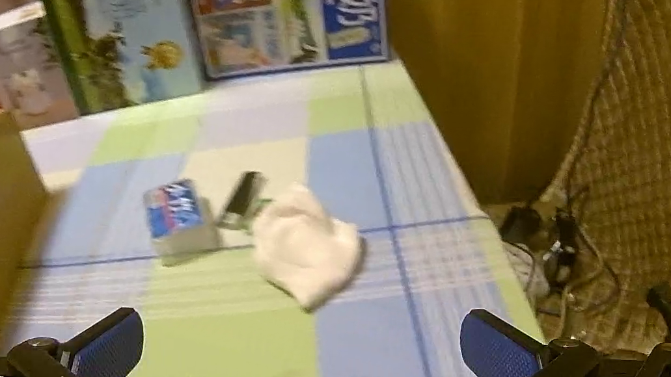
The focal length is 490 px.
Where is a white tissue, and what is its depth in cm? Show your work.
Location: (308, 252)
Edges: (260, 213), (348, 281)
Size in the image = √((348 − 260)² + (281 − 213)²) = 111 px
True size ≈ 9.3 cm
Distance = focal length × true size / size in the image = 490 × 9.3 / 111 = 41.1 cm
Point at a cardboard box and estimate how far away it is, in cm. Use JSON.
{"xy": [15, 41], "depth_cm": 62.2}
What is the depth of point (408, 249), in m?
0.417
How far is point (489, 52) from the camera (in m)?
0.822
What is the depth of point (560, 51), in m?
0.830
